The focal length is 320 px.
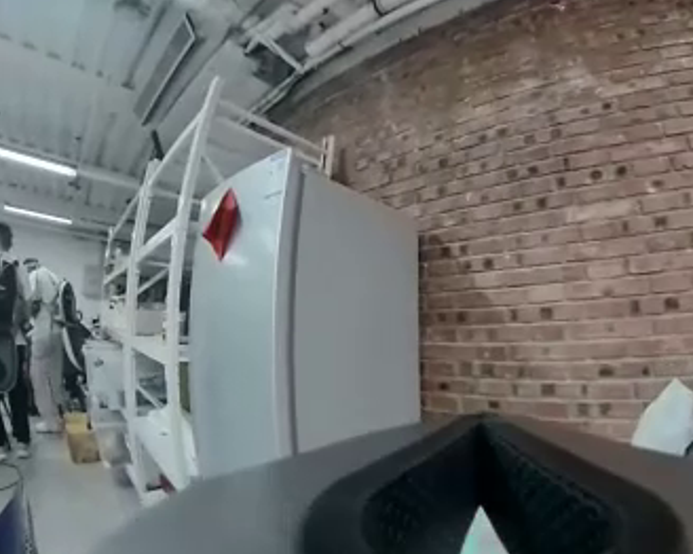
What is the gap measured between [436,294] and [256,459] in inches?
28.78

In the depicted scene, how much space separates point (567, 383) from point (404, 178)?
0.974m

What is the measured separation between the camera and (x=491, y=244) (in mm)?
948

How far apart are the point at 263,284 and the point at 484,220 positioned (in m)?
0.705

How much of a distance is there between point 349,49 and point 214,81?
930 mm

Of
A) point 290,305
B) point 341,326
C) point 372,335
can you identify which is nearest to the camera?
point 290,305

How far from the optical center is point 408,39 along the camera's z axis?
1.396 metres

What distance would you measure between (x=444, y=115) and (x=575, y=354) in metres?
1.025

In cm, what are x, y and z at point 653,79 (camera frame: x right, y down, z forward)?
(89.3, -64.7, 56.9)

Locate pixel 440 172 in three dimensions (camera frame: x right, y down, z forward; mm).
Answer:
(336, -400, 1134)

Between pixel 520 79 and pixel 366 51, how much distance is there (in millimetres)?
1022

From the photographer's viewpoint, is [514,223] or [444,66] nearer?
[514,223]

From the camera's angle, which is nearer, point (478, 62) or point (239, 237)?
point (239, 237)

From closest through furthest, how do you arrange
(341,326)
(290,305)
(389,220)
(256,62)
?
(290,305)
(341,326)
(389,220)
(256,62)

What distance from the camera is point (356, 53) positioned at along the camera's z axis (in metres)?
1.660

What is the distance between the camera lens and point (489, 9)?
1066 mm

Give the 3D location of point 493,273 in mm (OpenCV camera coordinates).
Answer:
(457, -8, 933)

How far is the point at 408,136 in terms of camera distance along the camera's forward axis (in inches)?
50.29

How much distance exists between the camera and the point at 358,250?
0.879 meters

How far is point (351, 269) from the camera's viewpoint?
85.9 centimetres

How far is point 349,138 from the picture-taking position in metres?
1.560

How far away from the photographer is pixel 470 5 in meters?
1.138
